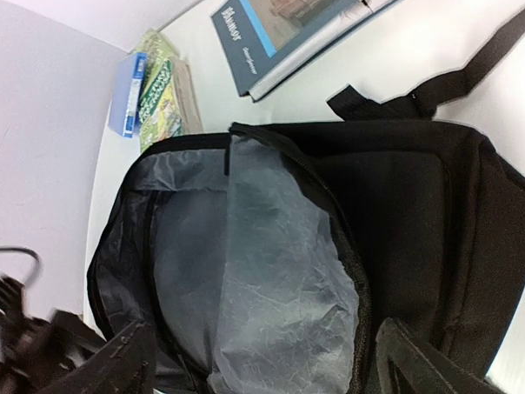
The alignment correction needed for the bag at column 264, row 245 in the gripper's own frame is 5 mm left and 44 mm down.
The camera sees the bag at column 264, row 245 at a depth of 210 mm.
